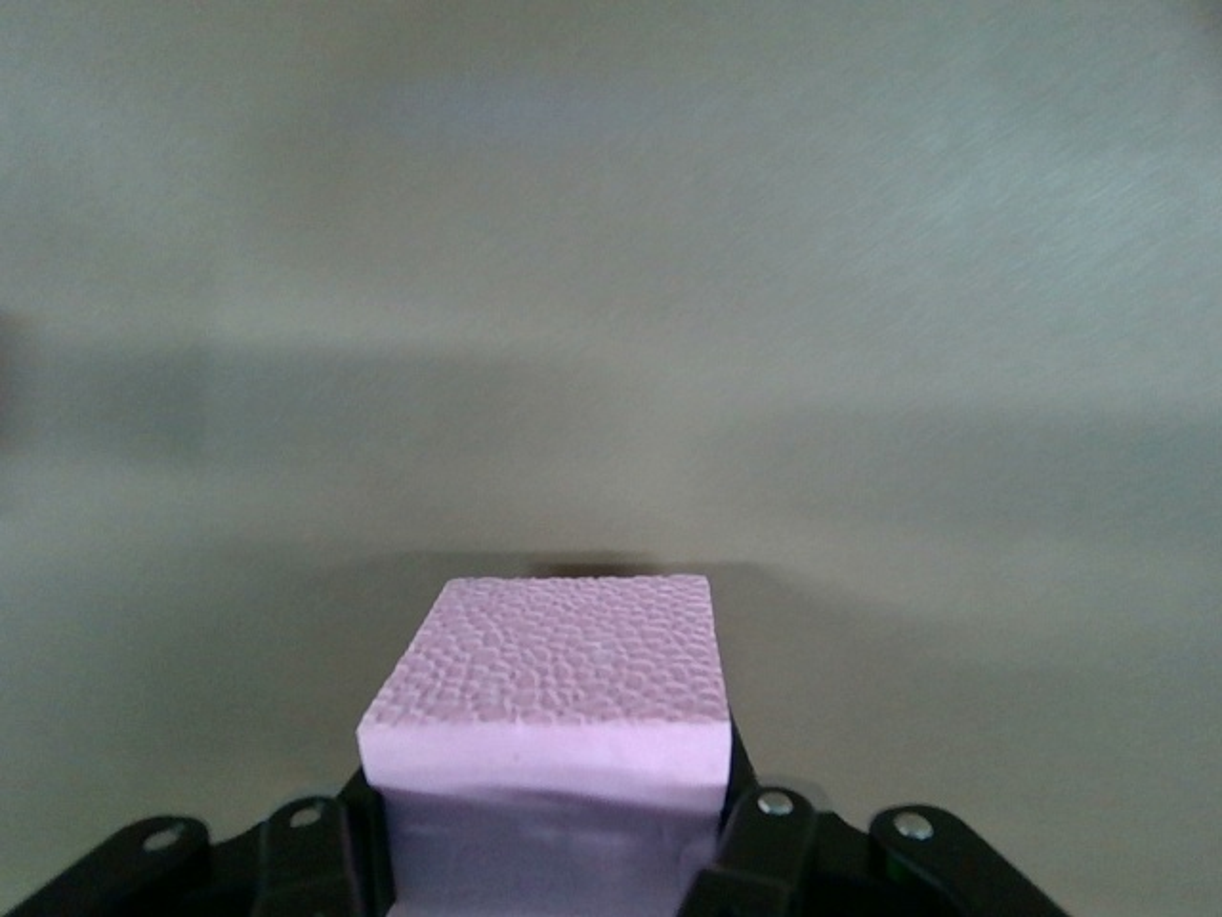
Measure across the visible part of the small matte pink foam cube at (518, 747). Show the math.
Actual span ≈ 6.0 cm
Endpoints: (362, 750), (730, 743)
Apparent span = sqrt((730 - 362)^2 + (750 - 743)^2) = 368 px
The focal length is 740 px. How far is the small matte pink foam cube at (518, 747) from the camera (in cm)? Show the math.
Depth = focal length * actual span / apparent span = 740 * 6.0 / 368 = 12.1 cm
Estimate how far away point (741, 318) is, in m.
0.185
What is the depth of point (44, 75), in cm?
18.6
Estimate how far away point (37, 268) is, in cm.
19.7
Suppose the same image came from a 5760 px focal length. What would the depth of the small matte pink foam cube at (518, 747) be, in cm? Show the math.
Depth = focal length * actual span / apparent span = 5760 * 6.0 / 368 = 93.9 cm
